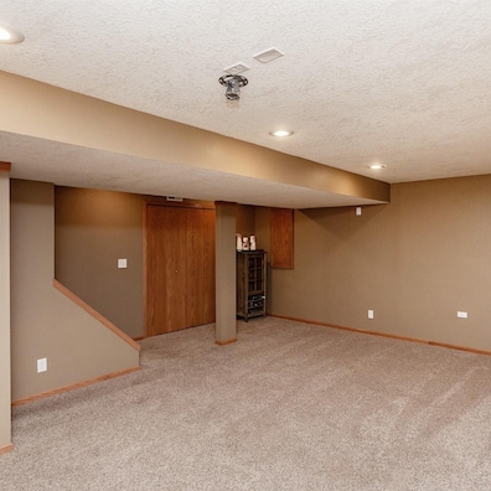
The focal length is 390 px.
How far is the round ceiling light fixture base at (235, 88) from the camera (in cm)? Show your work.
Edges: (218, 82), (248, 82)
Real size ≈ 15.9 cm
Size in the image = 248 − 218 = 30 px
Depth = focal length × real size ÷ size in the image = 390 × 15.9 ÷ 30 = 206.7 cm
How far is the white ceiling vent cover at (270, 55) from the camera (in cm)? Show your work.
Edges: (252, 57), (284, 54)
Real size ≈ 14.5 cm
Size in the image = √((284 − 252)² + (57 − 54)²) = 32 px
Depth = focal length × real size ÷ size in the image = 390 × 14.5 ÷ 32 = 176.7 cm
